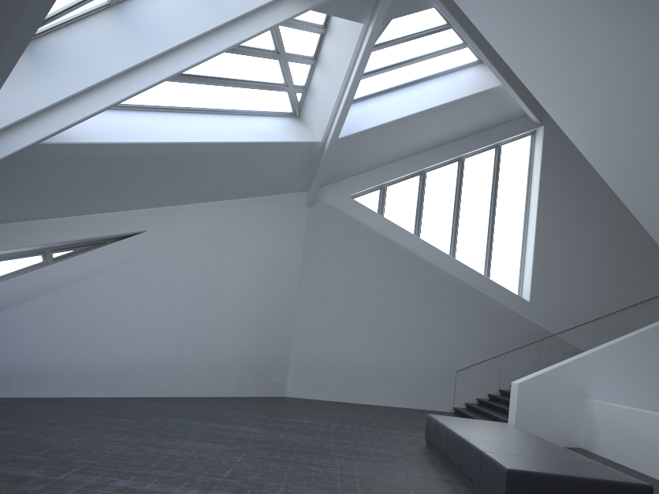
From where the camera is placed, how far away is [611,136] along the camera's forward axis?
13620mm

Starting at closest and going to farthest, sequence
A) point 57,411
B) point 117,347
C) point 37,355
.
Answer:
point 57,411 < point 37,355 < point 117,347

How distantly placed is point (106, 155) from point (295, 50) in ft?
18.8

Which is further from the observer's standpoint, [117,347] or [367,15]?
[367,15]

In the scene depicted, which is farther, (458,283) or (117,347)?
(458,283)

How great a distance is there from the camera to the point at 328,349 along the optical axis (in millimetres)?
20374

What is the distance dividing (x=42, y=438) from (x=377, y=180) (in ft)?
46.5

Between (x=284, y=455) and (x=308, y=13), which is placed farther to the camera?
(x=308, y=13)

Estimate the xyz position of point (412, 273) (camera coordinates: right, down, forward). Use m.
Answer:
(2.54, 0.80, 21.35)

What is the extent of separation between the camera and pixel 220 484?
7.39 metres

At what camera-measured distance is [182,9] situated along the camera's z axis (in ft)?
40.2

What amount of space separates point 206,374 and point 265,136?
6.00 metres

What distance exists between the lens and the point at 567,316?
74.3ft

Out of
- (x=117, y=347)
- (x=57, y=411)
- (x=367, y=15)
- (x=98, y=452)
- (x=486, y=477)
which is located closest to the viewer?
(x=486, y=477)

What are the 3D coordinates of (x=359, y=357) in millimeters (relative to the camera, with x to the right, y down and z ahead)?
(877, 3271, 20615)

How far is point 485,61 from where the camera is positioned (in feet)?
62.0

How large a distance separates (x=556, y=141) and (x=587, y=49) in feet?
40.6

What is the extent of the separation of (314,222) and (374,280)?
2.52 meters

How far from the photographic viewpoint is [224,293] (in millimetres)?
17575

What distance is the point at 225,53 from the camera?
15274 millimetres

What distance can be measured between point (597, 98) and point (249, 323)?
1020 centimetres

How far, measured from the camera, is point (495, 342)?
2186cm

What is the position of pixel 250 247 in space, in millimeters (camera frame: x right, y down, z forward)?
(-2083, 24, 18414)
